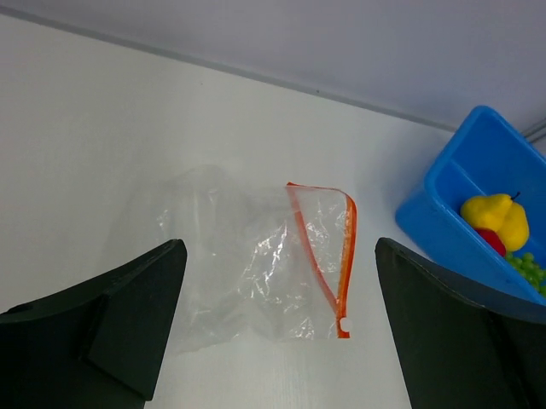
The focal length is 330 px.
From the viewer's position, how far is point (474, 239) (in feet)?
1.571

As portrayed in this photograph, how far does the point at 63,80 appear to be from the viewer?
491 mm

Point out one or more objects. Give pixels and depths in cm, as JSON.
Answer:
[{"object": "bag", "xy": [247, 256], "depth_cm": 47.7}]

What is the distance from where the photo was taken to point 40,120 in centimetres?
45.4

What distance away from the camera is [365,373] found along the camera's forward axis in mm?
466

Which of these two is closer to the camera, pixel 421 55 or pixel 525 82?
pixel 421 55

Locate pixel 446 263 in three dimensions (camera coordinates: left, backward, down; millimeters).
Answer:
(-291, -569, 101)

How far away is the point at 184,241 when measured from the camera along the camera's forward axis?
45.4 centimetres

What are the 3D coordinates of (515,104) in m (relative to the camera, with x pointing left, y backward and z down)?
(-0.536, -0.741, -0.227)

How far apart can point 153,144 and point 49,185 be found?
0.482ft

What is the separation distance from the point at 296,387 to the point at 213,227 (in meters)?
0.240

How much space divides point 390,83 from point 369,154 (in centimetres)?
16.0

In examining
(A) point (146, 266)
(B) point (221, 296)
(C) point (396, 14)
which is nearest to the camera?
(A) point (146, 266)

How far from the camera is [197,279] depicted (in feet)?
1.439

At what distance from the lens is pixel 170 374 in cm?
38.3

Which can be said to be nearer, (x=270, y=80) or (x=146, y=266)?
(x=146, y=266)

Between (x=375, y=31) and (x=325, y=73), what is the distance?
119 millimetres

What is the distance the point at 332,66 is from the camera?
0.637 meters
